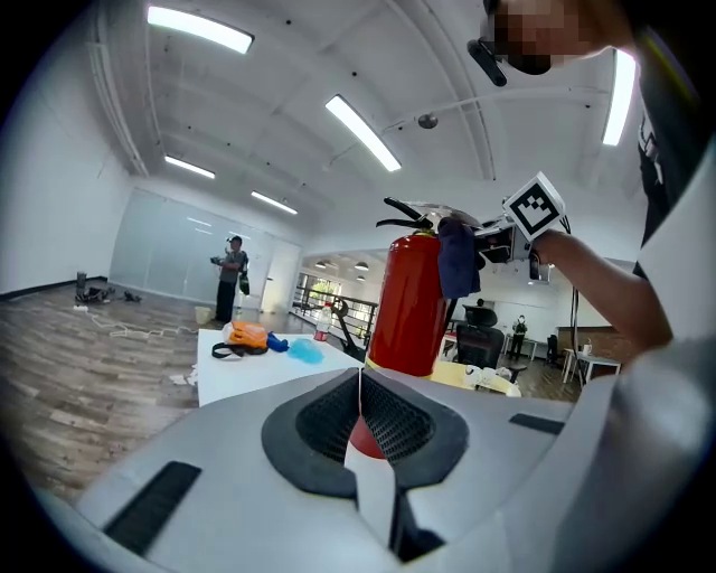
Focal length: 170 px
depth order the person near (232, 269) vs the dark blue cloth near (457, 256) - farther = the person
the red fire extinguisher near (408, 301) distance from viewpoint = 0.27 metres
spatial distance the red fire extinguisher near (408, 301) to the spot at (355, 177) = 4.08 metres
